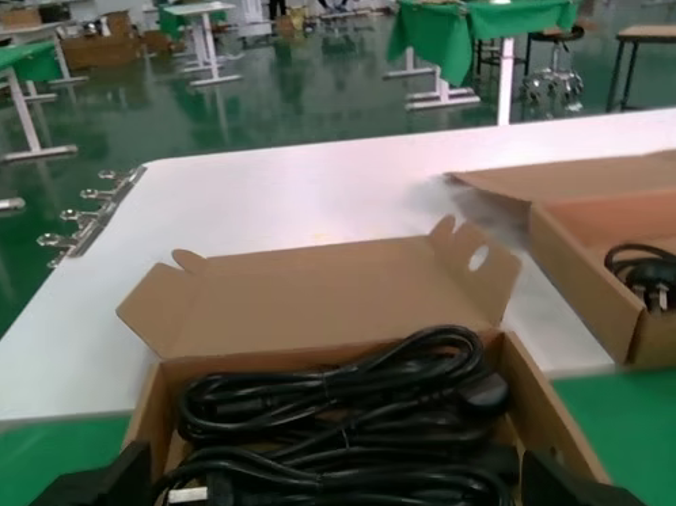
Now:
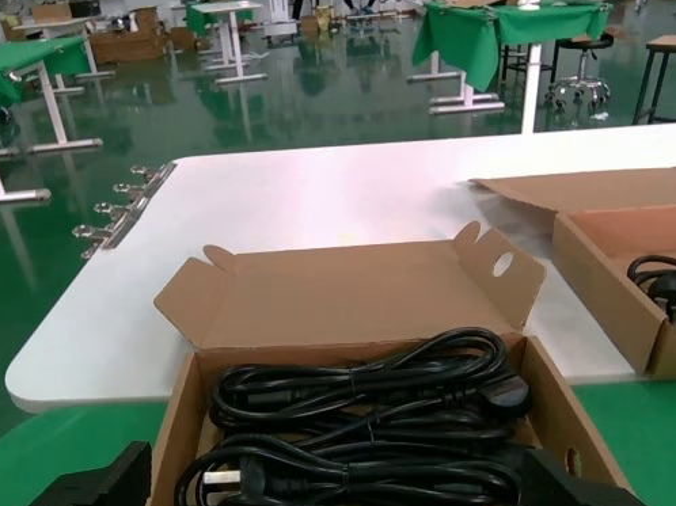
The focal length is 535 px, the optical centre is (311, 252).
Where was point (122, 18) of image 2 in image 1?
[94, 22]
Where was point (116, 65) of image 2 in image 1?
[89, 70]
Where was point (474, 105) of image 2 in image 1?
[450, 100]
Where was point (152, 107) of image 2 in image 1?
[128, 112]
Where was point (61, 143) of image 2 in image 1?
[34, 150]
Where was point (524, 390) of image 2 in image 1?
[503, 387]
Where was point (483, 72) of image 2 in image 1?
[458, 67]
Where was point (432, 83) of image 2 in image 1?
[408, 79]
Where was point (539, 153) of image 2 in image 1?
[514, 145]
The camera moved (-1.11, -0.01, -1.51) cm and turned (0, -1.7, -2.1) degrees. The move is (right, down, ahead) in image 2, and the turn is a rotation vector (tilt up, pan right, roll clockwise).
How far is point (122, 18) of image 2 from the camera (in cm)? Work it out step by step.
Match in image 1: (94, 22)
Lens distortion: small
With the camera's turn undone = (94, 22) rotated by (0, 1.7, 2.1) degrees = (121, 17)
Disparity in x = 121 − 122 = -1 px, too small to triangulate
Depth ≈ 496.2 cm
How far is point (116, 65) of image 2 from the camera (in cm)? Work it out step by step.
Match in image 1: (89, 70)
Lens distortion: small
With the camera's turn undone = (89, 70) rotated by (0, 1.7, 2.1) degrees = (114, 64)
Disparity in x = 114 − 116 = -2 px, too small to triangulate
Depth ≈ 524.5 cm
